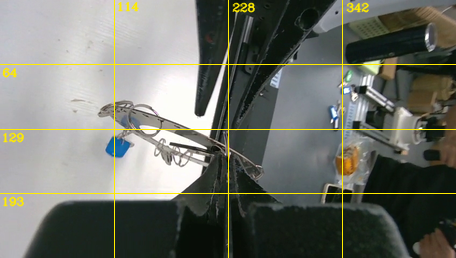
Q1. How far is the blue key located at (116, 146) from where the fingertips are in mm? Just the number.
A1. 278

